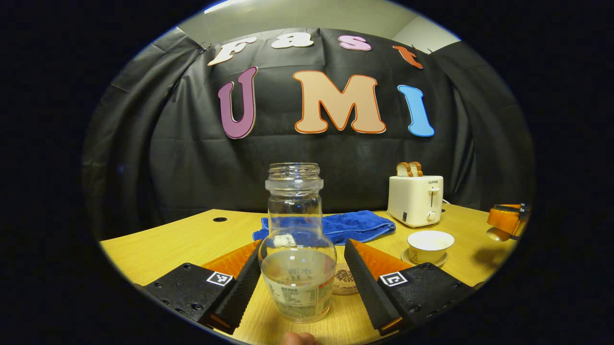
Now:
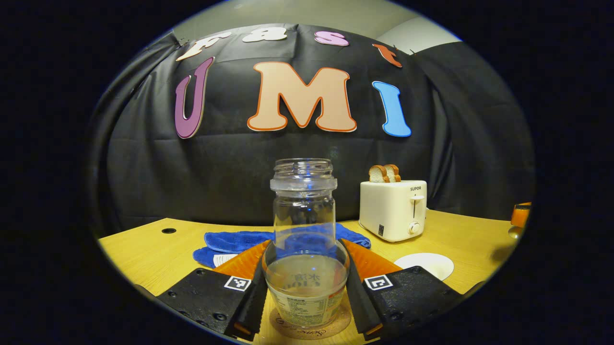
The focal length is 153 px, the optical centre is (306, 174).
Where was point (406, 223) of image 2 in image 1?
[425, 211]
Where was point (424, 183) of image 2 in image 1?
[441, 178]
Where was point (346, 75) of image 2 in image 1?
[374, 82]
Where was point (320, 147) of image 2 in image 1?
[355, 147]
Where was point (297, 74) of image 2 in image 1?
[332, 82]
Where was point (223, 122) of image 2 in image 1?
[272, 125]
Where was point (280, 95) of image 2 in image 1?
[320, 102]
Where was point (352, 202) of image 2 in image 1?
[383, 193]
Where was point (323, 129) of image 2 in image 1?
[358, 131]
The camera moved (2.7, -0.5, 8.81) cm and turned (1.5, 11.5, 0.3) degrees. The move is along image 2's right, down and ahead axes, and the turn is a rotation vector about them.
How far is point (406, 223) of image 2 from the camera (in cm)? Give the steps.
Match in image 1: (425, 211)
Lens distortion: too large to triangulate
Estimated depth ≈ 26.6 cm
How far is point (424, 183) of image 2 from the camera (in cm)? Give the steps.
Match in image 1: (441, 178)
Lens distortion: too large to triangulate
Estimated depth ≈ 27.6 cm
